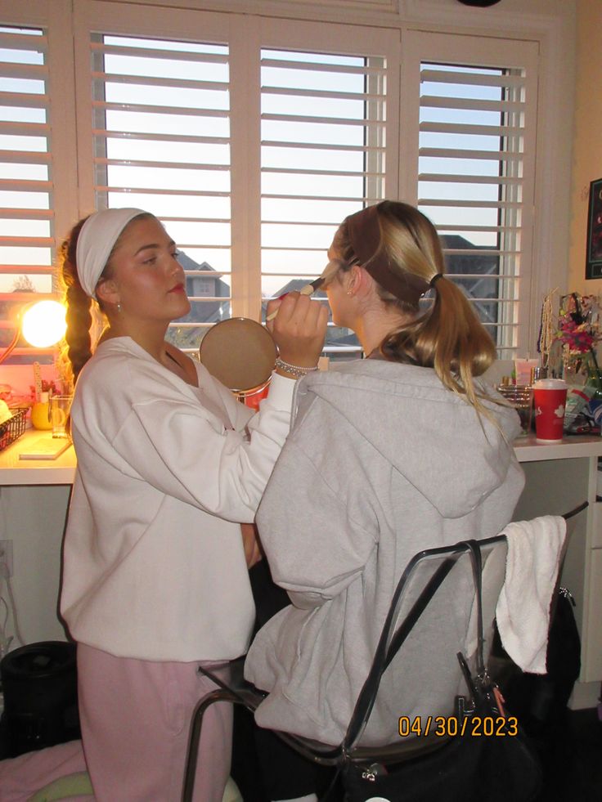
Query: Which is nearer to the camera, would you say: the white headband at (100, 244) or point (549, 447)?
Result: the white headband at (100, 244)
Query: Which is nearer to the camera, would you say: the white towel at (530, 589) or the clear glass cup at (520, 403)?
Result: the white towel
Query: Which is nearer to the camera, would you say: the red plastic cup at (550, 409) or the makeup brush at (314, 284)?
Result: the makeup brush
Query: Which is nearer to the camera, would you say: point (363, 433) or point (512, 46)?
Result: point (363, 433)
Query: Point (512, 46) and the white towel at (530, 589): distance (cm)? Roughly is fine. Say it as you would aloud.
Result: one hundred ninety-two centimetres
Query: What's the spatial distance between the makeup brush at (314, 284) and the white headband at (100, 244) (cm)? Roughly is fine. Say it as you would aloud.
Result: forty centimetres
